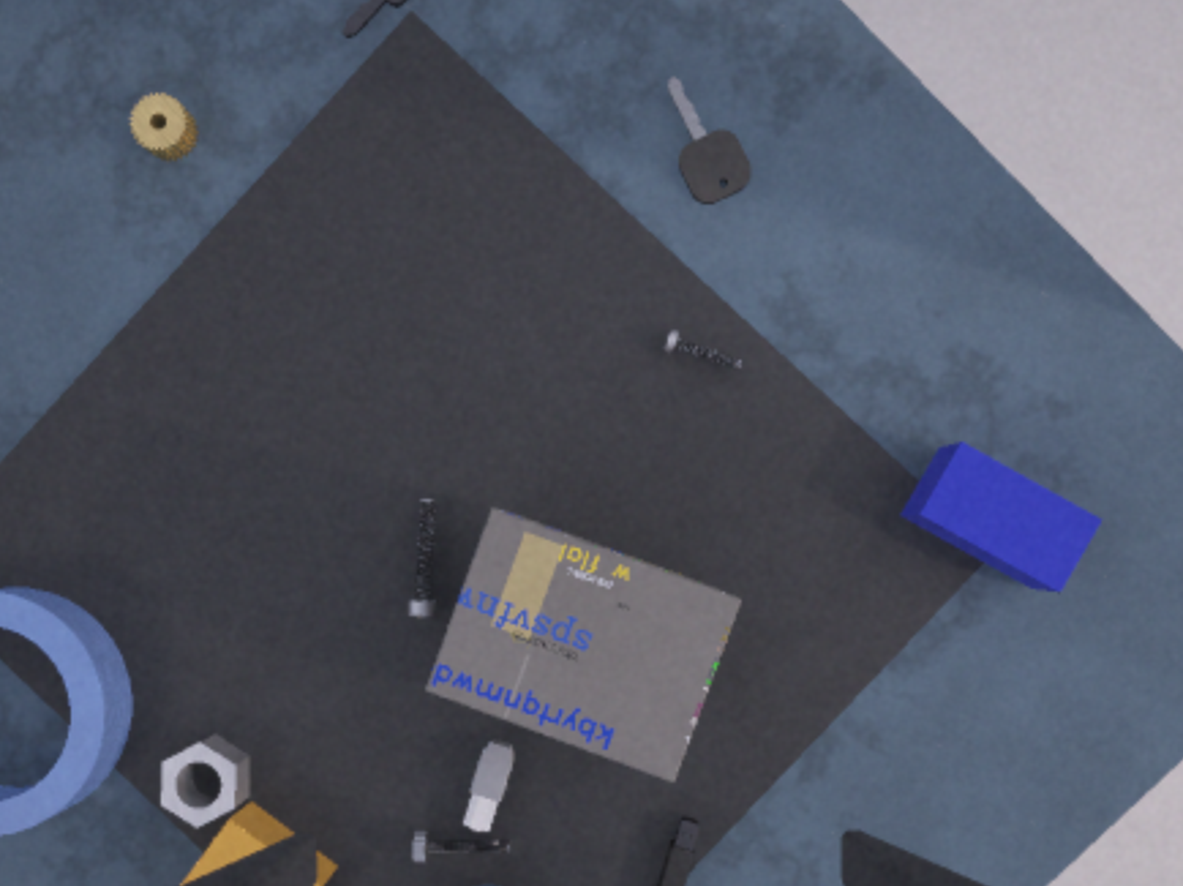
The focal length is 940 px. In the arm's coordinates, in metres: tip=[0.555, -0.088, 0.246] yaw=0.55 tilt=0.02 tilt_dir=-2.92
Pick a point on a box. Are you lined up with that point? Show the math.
Box: at (584, 644)
Spot straight below the gripper: (586, 678)
Offset right in the picture ~ -0.001 m
Offset up in the picture ~ 0.011 m
Picture right, in the arm's axes = (cos(yaw), sin(yaw)) = (cos(0.55), sin(0.55)) = (0.853, 0.523)
Picture up, in the arm's axes = (-sin(yaw), cos(yaw)) = (-0.523, 0.853)
Move = offset right * picture right + offset up * picture up = -0.001 * (0.853, 0.523) + 0.011 * (-0.523, 0.853) = (-0.007, 0.009) m
New position = tip + move = (0.555, -0.088) + (-0.007, 0.009) = (0.548, -0.079) m
Distance to move = sqrt((-0.007)**2 + 0.009**2) = 0.011 m
Lined up (within 0.02 m)? 0.011 < 0.02, so yes
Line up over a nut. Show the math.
Nut: at (186, 791)
Spot straight below the gripper: (586, 678)
Offset right in the picture ~ -0.177 m
Offset up in the picture ~ -0.061 m
Picture right, in the arm's axes = (cos(yaw), sin(yaw)) = (cos(0.55), sin(0.55)) = (0.853, 0.523)
Picture up, in the arm's axes = (-sin(yaw), cos(yaw)) = (-0.523, 0.853)
Move = offset right * picture right + offset up * picture up = -0.177 * (0.853, 0.523) + (-0.061) * (-0.523, 0.853) = (-0.119, -0.145) m
New position = tip + move = (0.555, -0.088) + (-0.119, -0.145) = (0.436, -0.233) m
Distance to move = sqrt((-0.119)**2 + (-0.145)**2) = 0.188 m
Lined up already (within 0.02 m)? 0.188 >= 0.02, so no
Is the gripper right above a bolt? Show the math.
Bolt: at (453, 846)
Spot straight below the gripper: (586, 678)
Offset right in the picture ~ -0.059 m
Offset up in the picture ~ -0.086 m
Picture right, in the arm's axes = (cos(yaw), sin(yaw)) = (cos(0.55), sin(0.55)) = (0.853, 0.523)
Picture up, in the arm's axes = (-sin(yaw), cos(yaw)) = (-0.523, 0.853)
Move = offset right * picture right + offset up * picture up = -0.059 * (0.853, 0.523) + (-0.086) * (-0.523, 0.853) = (-0.005, -0.104) m
New position = tip + move = (0.555, -0.088) + (-0.005, -0.104) = (0.550, -0.192) m
Distance to move = sqrt((-0.005)**2 + (-0.104)**2) = 0.104 m
Lined up (within 0.02 m)? 0.104 >= 0.02, so no
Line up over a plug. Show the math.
Plug: at (489, 783)
Spot straight below the gripper: (586, 678)
Offset right in the picture ~ -0.043 m
Offset up in the picture ~ -0.057 m
Picture right, in the arm's axes = (cos(yaw), sin(yaw)) = (cos(0.55), sin(0.55)) = (0.853, 0.523)
Picture up, in the arm's axes = (-sin(yaw), cos(yaw)) = (-0.523, 0.853)
Move = offset right * picture right + offset up * picture up = -0.043 * (0.853, 0.523) + (-0.057) * (-0.523, 0.853) = (-0.007, -0.071) m
New position = tip + move = (0.555, -0.088) + (-0.007, -0.071) = (0.548, -0.159) m
Distance to move = sqrt((-0.007)**2 + (-0.071)**2) = 0.071 m
Lined up already (within 0.02 m)? 0.071 >= 0.02, so no
